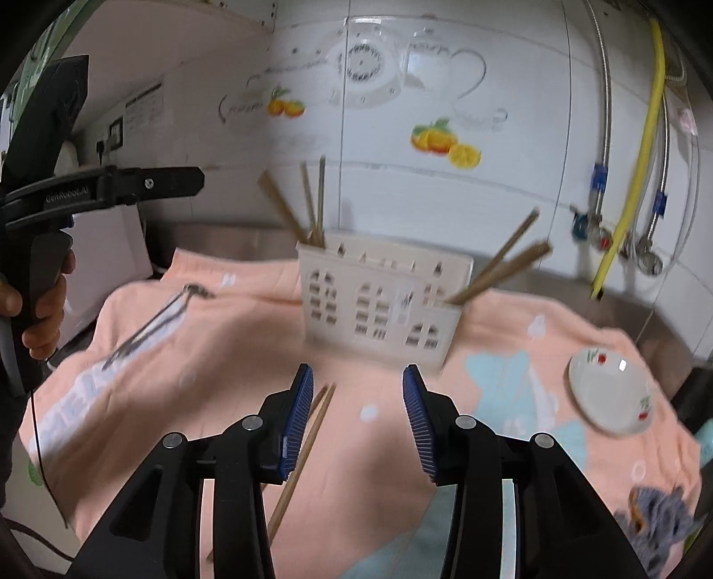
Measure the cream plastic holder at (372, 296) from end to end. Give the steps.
True size: about 18.3 cm
Edges: (302, 285), (459, 316)
Apparent size = sqrt((459 - 302)^2 + (316 - 285)^2) = 160 px
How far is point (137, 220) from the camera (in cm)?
41.6
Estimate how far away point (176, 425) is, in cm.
23.5
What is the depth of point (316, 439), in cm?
24.9
